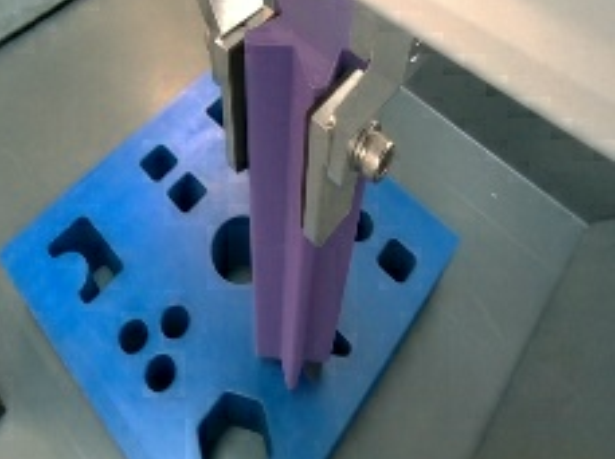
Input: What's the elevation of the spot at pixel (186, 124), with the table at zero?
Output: About 0.050 m
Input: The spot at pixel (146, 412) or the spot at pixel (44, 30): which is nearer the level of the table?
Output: The spot at pixel (44, 30)
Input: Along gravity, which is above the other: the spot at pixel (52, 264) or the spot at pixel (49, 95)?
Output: The spot at pixel (52, 264)
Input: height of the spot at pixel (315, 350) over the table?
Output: About 0.088 m
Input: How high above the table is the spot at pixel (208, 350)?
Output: About 0.050 m
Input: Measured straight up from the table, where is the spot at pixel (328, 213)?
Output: About 0.183 m
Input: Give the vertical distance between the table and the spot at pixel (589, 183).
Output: About 0.026 m
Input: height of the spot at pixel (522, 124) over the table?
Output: About 0.033 m
